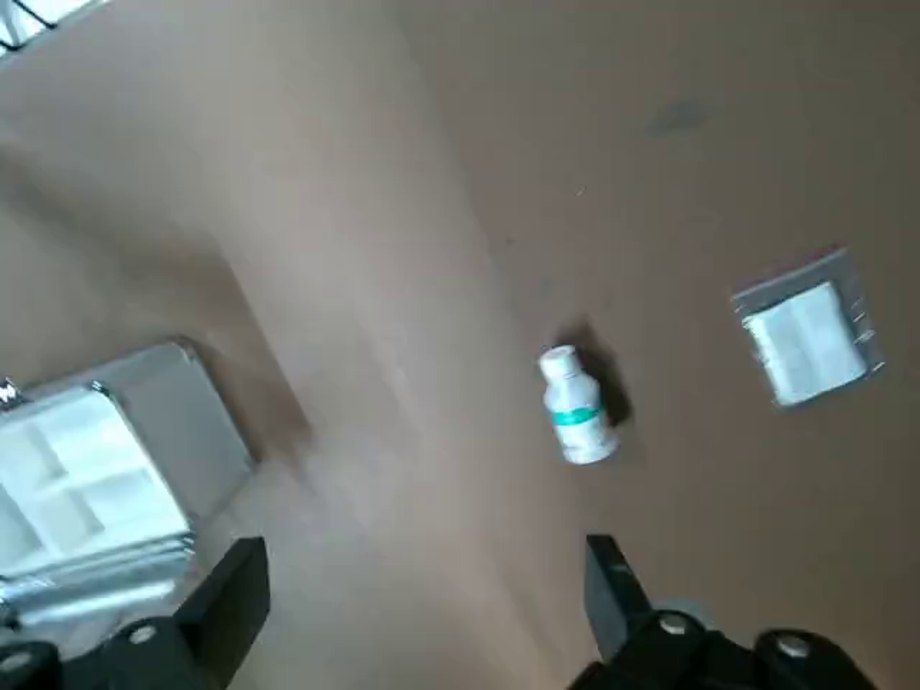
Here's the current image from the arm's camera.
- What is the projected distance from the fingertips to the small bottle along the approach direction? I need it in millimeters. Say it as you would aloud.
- Three hundred seventeen millimetres
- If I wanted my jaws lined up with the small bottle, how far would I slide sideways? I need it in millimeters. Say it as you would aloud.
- Right one hundred thirteen millimetres
